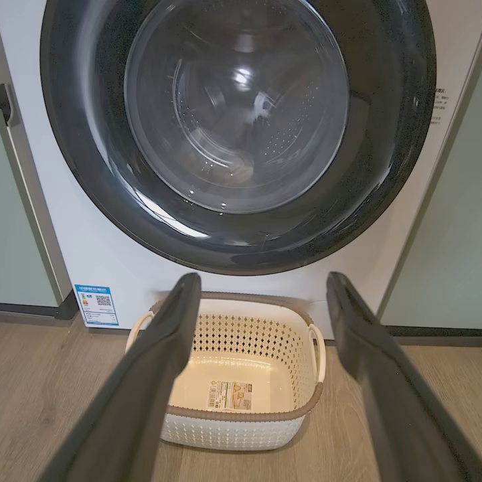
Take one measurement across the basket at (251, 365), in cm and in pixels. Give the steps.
True span ≈ 25.2 cm
Edges: (232, 450), (268, 297)
Span in pixels = √((268 − 232)² + (450 − 297)²) = 157 px
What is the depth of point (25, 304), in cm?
65.7
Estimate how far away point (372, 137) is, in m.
0.417
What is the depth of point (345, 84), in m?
0.395
